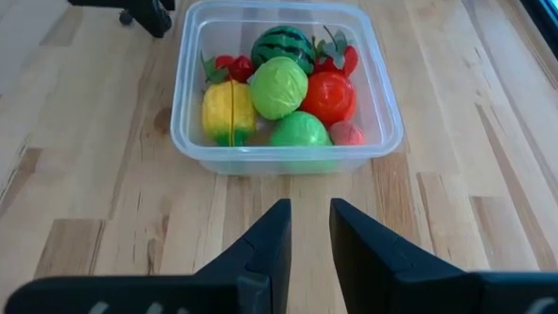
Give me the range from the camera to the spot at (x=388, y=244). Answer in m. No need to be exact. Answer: Depth: 0.07 m.
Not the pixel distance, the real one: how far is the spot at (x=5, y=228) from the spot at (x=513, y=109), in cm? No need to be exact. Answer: Roughly 51 cm in a straight line.
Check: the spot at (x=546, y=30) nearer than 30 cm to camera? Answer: No.
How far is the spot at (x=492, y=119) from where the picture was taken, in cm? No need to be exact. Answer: 34 cm.
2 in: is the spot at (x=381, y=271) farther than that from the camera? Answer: Yes.
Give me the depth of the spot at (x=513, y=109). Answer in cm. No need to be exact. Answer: The depth is 35 cm.
